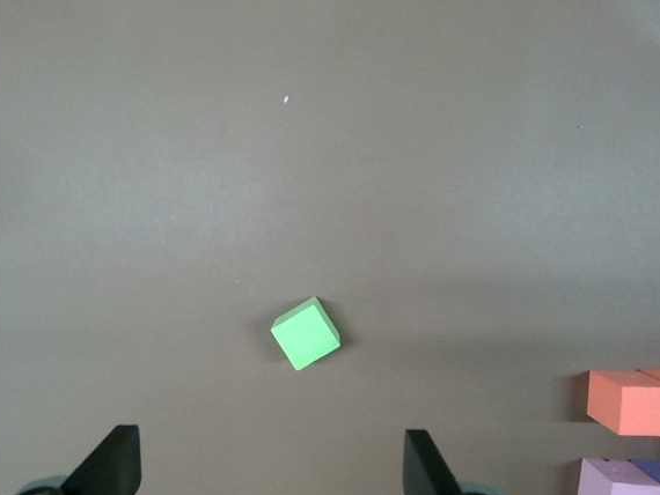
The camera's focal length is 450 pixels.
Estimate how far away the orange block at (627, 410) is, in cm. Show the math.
Physical span ~ 7.8 cm
Endpoints: (627, 371), (627, 435)
Span in the image = 435 - 371 = 64 px
Depth = focal length * physical span / span in the image = 450 * 7.8 / 64 = 54.8 cm
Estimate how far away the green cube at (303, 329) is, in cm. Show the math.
Physical span ~ 6.6 cm
Endpoints: (291, 310), (320, 357)
Span in the image = sqrt((320 - 291)**2 + (357 - 310)**2) = 55 px
Depth = focal length * physical span / span in the image = 450 * 6.6 / 55 = 54.0 cm
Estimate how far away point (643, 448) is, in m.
0.578
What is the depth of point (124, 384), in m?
0.611
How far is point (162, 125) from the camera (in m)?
0.570
